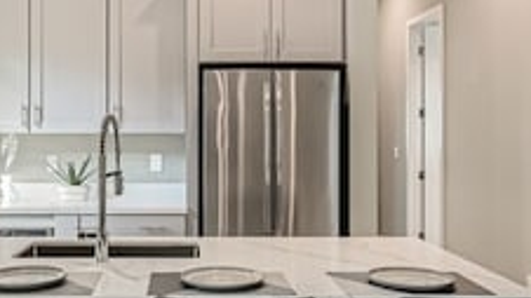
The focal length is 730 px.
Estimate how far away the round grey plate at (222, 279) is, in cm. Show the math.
Opposite edges: (179, 279), (265, 279)
Real span ≈ 24.6 cm
Apparent span = 265 − 179 = 86 px
Depth = focal length × real span / apparent span = 730 × 24.6 / 86 = 208.8 cm
